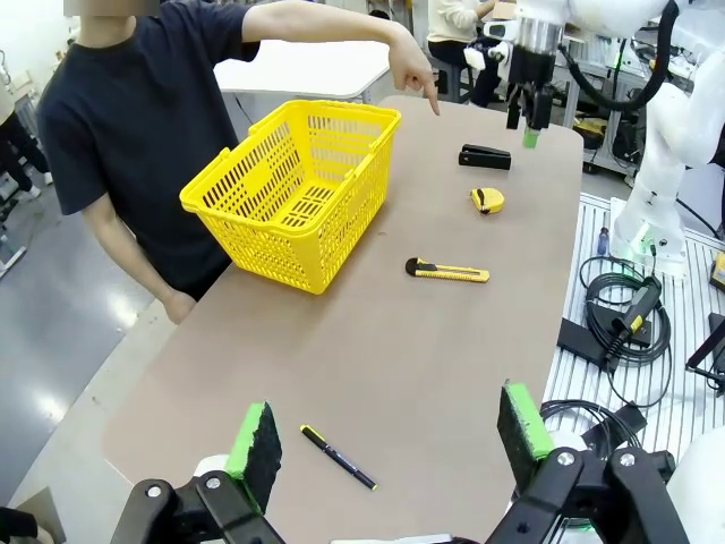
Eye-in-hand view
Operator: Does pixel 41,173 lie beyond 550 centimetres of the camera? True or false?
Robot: False
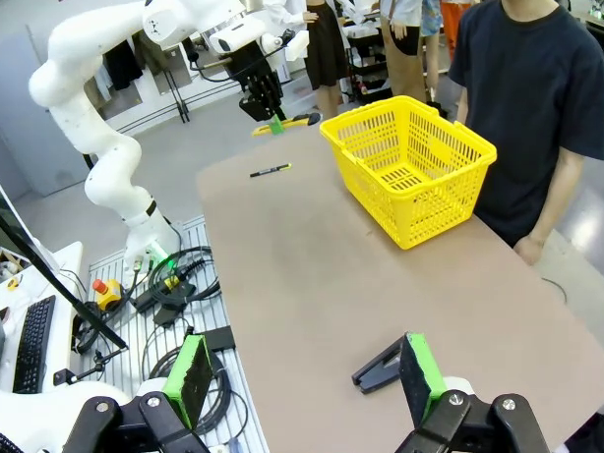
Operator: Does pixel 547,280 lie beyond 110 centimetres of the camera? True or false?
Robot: True
